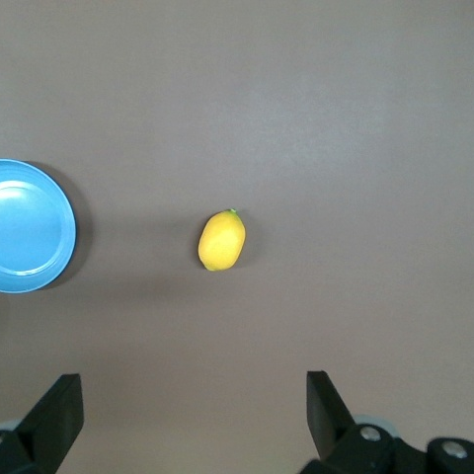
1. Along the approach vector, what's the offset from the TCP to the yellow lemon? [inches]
14.6
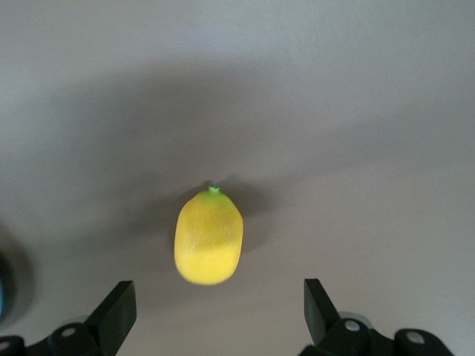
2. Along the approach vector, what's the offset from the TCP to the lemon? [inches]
3.0
